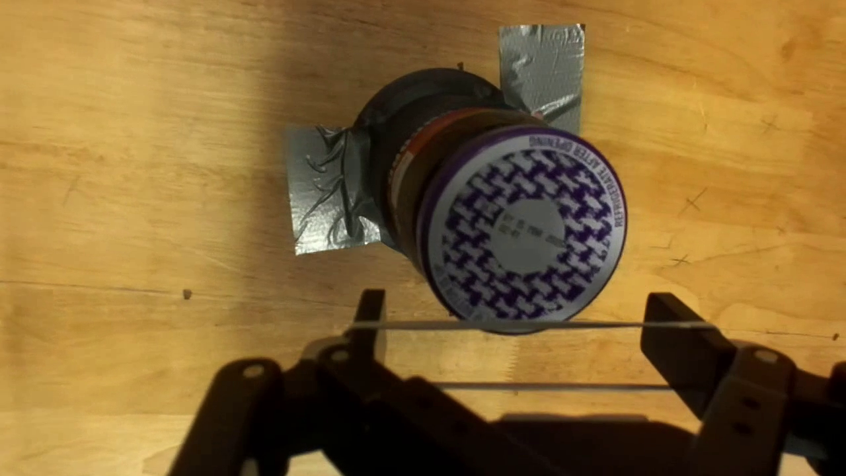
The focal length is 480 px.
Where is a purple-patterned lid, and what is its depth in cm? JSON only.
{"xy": [521, 219], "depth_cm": 14.4}
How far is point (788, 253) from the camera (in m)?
0.336
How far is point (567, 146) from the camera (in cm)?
13.9
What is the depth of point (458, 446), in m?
0.079
